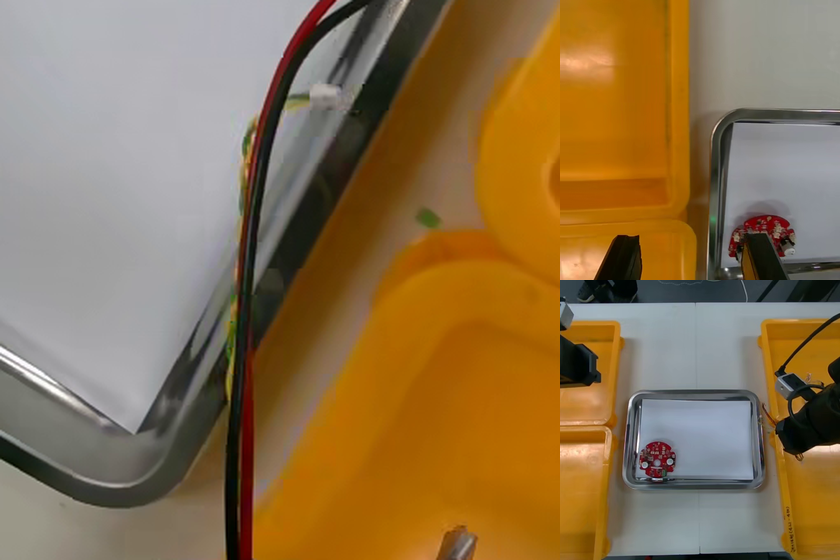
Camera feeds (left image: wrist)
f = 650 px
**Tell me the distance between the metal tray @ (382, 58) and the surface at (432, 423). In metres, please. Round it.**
Around 0.13 metres.

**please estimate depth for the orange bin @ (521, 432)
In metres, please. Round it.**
Around 0.23 metres.

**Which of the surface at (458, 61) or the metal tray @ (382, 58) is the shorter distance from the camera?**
The metal tray @ (382, 58).

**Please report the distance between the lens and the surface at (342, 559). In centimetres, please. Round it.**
Around 26 centimetres.

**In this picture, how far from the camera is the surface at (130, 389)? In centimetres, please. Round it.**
Around 25 centimetres.

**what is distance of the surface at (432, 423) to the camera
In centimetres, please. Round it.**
Around 24 centimetres.

